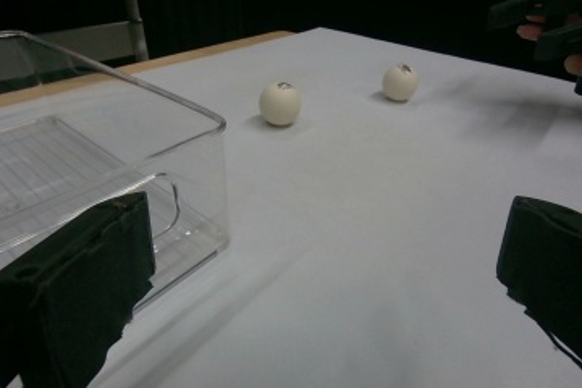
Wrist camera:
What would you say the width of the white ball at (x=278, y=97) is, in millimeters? roughly 38 mm
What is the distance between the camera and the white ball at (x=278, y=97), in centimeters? roughly 32.1 cm
